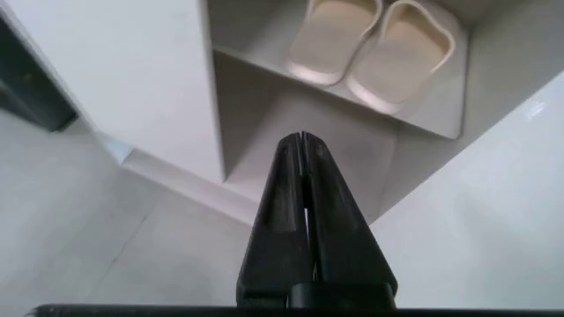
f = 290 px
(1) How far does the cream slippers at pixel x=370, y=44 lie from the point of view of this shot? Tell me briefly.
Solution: About 0.367 m from the camera.
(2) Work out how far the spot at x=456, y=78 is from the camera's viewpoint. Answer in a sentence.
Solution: It's about 0.344 m away.
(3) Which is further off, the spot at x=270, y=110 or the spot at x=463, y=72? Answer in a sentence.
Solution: The spot at x=270, y=110 is further.
